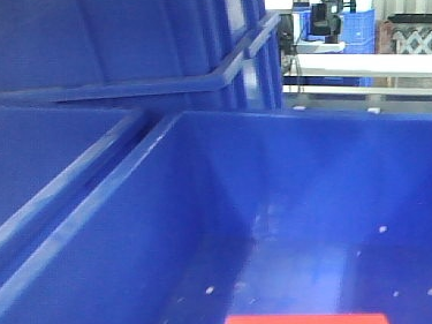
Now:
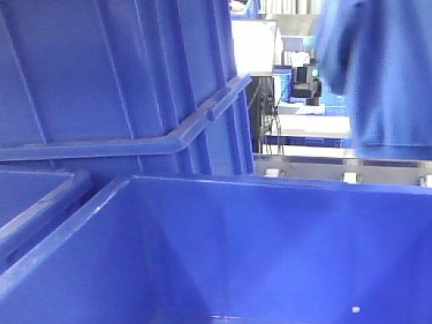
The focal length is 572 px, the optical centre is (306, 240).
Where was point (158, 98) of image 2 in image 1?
[202, 39]
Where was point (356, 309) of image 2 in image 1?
[383, 229]
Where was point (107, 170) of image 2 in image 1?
[160, 106]
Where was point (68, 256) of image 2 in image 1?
[138, 180]
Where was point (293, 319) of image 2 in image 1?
[326, 240]
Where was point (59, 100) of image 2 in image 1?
[114, 43]
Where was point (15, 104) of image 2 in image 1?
[75, 47]
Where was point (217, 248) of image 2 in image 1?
[258, 176]
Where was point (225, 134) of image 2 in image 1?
[258, 72]
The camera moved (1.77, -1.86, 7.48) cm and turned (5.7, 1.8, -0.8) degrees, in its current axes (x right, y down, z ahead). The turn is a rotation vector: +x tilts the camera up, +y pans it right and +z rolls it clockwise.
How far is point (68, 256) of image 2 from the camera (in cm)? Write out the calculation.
Match in image 1: (138, 180)
Lens distortion: small
Corrected for the turn = (138, 180) rotated by (-5.7, -1.8, 0.8) degrees = (120, 234)
Parallax in x = 120 - 68 = 52 px
Pixels from centre = 120 - 306 = -186 px
Depth = (focal length × move right - pixels from centre × move ahead) / parallax = (572 × 1.77 - (-186) × 7.48) / 52 = (1012.44 - (-1391.28)) / 52 = 2403.72 / 52 = 46.2 cm
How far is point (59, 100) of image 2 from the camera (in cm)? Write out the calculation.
Match in image 1: (114, 43)
Lens distortion: small
Corrected for the turn = (114, 43) rotated by (-5.7, -1.8, 0.8) degrees = (102, 100)
Parallax in x = 102 - 59 = 43 px
Pixels from centre = 102 - 306 = -204 px
Depth = (focal length × move right - pixels from centre × move ahead) / parallax = (572 × 1.77 - (-204) × 7.48) / 43 = (1012.44 - (-1525.92)) / 43 = 2538.36 / 43 = 59.0 cm
